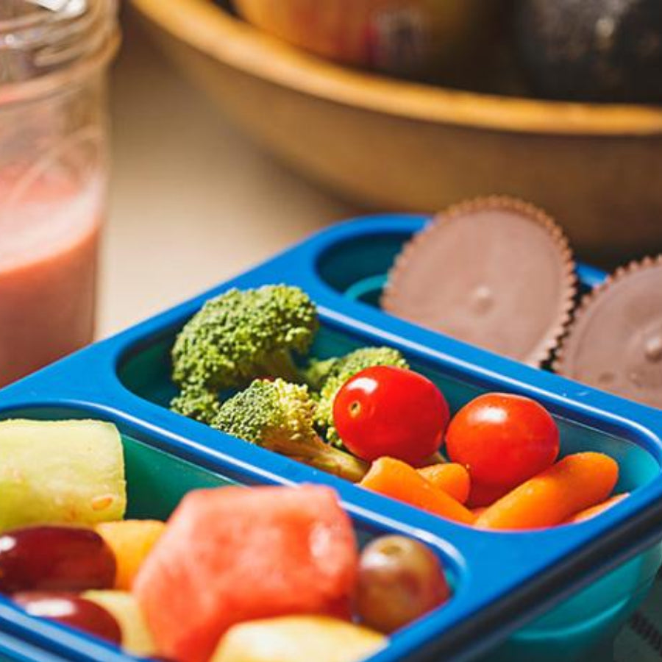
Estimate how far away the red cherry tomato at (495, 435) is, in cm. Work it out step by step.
Edges: (444, 440), (559, 440)
Physical size: about 2.4 cm
Size in pixels = 559 - 444 = 115 px
Focal length: about 2640 px
Depth = focal length * physical size / size in pixels = 2640 * 2.4 / 115 = 55.1 cm
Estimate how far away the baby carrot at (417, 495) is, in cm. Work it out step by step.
Edges: (363, 476), (475, 518)
Physical size: about 2.5 cm
Size in pixels = sqrt((475 - 363)^2 + (518 - 476)^2) = 120 px
Depth = focal length * physical size / size in pixels = 2640 * 2.5 / 120 = 55.0 cm
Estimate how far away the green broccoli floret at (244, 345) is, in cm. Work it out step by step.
Edges: (173, 382), (314, 304)
Physical size: about 3.7 cm
Size in pixels = sqrt((314 - 173)^2 + (382 - 304)^2) = 161 px
Depth = focal length * physical size / size in pixels = 2640 * 3.7 / 161 = 60.7 cm
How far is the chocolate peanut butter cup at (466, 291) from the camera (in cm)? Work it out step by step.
Edges: (397, 255), (570, 317)
Physical size: about 4.6 cm
Size in pixels = sqrt((570 - 397)^2 + (317 - 255)^2) = 184 px
Depth = focal length * physical size / size in pixels = 2640 * 4.6 / 184 = 66.0 cm
